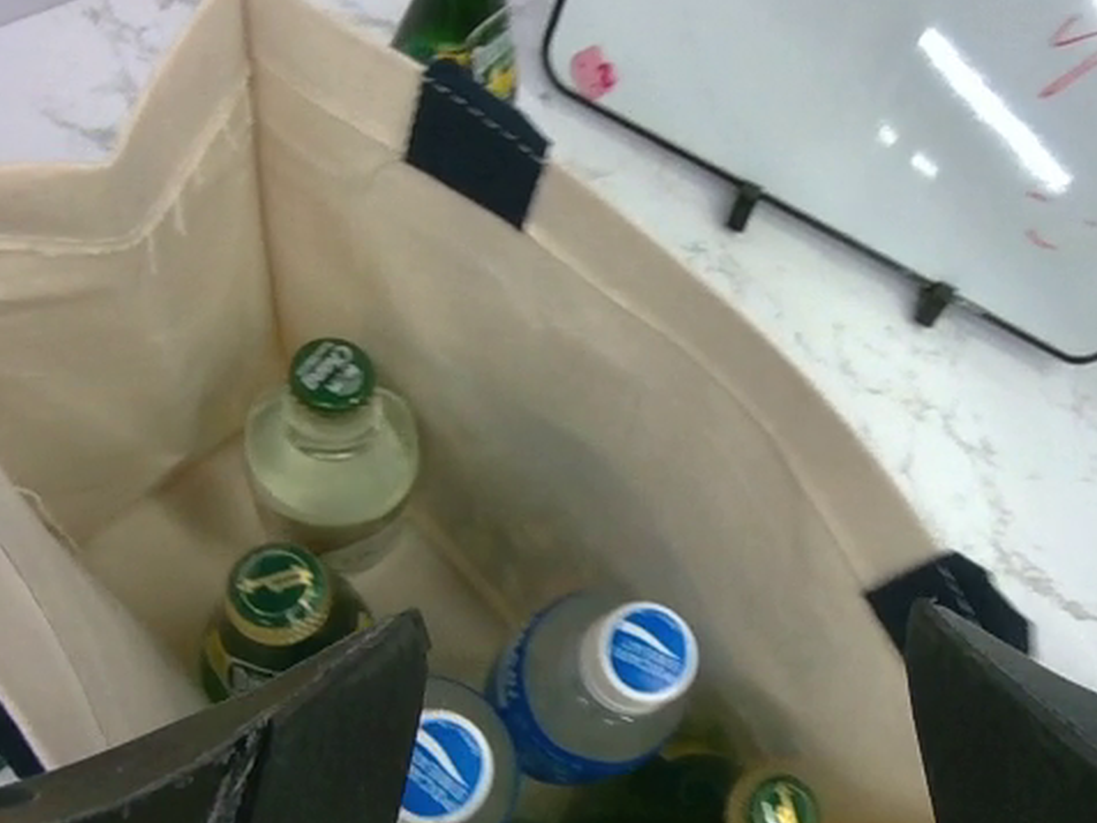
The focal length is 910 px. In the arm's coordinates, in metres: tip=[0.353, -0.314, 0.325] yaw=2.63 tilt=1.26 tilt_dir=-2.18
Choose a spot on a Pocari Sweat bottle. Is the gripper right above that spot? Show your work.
Pocari Sweat bottle: pixel (591, 688)
Going straight down, the gripper lands at: (515, 746)
Offset right in the picture ≈ 0.014 m
Offset up in the picture ≈ 0.012 m
Picture right, in the arm's axes = (cos(yaw), sin(yaw)) = (cos(2.63), sin(2.63)) = (-0.872, 0.490)
Picture up, in the arm's axes = (-sin(yaw), cos(yaw)) = (-0.490, -0.872)
Move = offset right * picture right + offset up * picture up = 0.014 * (-0.872, 0.490) + 0.012 * (-0.490, -0.872) = (-0.018, -0.004) m
Target = tip + move = (0.353, -0.314) + (-0.018, -0.004) = (0.335, -0.318) m
Distance to move = sqrt((-0.018)^2 + (-0.004)^2) = 0.018 m
Lined up (within 0.02 m)? 0.018 < 0.02, so yes
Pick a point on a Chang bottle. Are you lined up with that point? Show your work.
Chang bottle: pixel (333, 436)
Going straight down, the gripper lands at: (515, 746)
Offset right in the picture ≈ -0.069 m
Offset up in the picture ≈ 0.100 m
Picture right, in the arm's axes = (cos(yaw), sin(yaw)) = (cos(2.63), sin(2.63)) = (-0.872, 0.490)
Picture up, in the arm's axes = (-sin(yaw), cos(yaw)) = (-0.490, -0.872)
Move = offset right * picture right + offset up * picture up = -0.069 * (-0.872, 0.490) + 0.100 * (-0.490, -0.872) = (0.011, -0.121) m
Target = tip + move = (0.353, -0.314) + (0.011, -0.121) = (0.364, -0.435) m
Distance to move = sqrt(0.011^2 + (-0.121)^2) = 0.121 m
Lined up (within 0.02 m)? 0.121 >= 0.02, so no
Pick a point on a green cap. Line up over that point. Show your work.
Green cap: pixel (333, 379)
Going straight down, the gripper lands at: (515, 746)
Offset right in the picture ≈ -0.069 m
Offset up in the picture ≈ 0.111 m
Picture right, in the arm's axes = (cos(yaw), sin(yaw)) = (cos(2.63), sin(2.63)) = (-0.872, 0.490)
Picture up, in the arm's axes = (-sin(yaw), cos(yaw)) = (-0.490, -0.872)
Move = offset right * picture right + offset up * picture up = -0.069 * (-0.872, 0.490) + 0.111 * (-0.490, -0.872) = (0.006, -0.131) m
Target = tip + move = (0.353, -0.314) + (0.006, -0.131) = (0.359, -0.445) m
Distance to move = sqrt(0.006^2 + (-0.131)^2) = 0.131 m
Lined up before moving (within 0.02 m)? 0.131 >= 0.02, so no
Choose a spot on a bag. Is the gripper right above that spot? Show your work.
Bag: pixel (621, 434)
Going straight down, the gripper lands at: (515, 746)
Offset right in the picture ≈ 0.025 m
Offset up in the picture ≈ 0.101 m
Picture right, in the arm's axes = (cos(yaw), sin(yaw)) = (cos(2.63), sin(2.63)) = (-0.872, 0.490)
Picture up, in the arm's axes = (-sin(yaw), cos(yaw)) = (-0.490, -0.872)
Move = offset right * picture right + offset up * picture up = 0.025 * (-0.872, 0.490) + 0.101 * (-0.490, -0.872) = (-0.071, -0.076) m
Target = tip + move = (0.353, -0.314) + (-0.071, -0.076) = (0.282, -0.390) m
Distance to move = sqrt((-0.071)^2 + (-0.076)^2) = 0.104 m
Lined up (within 0.02 m)? 0.104 >= 0.02, so no
